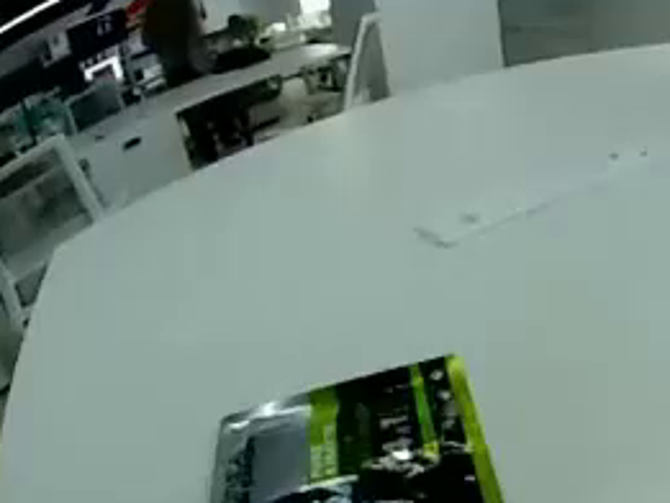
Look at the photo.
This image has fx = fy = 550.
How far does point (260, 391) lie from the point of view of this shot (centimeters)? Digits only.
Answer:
35.5
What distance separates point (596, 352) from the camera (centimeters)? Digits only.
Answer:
28.8
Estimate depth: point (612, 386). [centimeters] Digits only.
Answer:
26.1
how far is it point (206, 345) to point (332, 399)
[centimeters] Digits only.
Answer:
15.0
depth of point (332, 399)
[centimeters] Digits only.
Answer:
32.1
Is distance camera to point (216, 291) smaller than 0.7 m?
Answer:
yes
